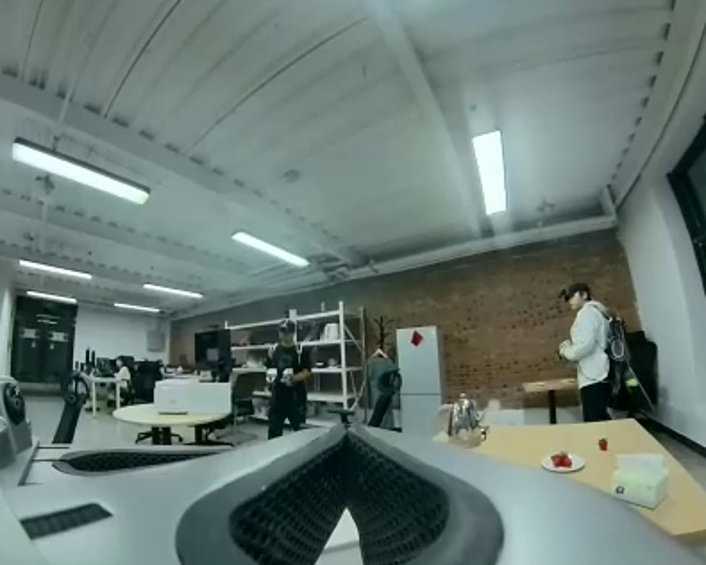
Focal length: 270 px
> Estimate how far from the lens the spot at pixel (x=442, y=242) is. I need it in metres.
Approximately 4.050m
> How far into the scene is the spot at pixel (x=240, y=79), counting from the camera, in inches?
Approximately 55.3in
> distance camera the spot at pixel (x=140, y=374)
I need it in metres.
Approximately 3.171m
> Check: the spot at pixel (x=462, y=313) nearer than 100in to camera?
Nope
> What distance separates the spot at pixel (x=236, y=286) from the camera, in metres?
Approximately 5.319m
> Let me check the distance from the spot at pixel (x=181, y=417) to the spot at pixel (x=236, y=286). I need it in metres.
Approximately 3.889m
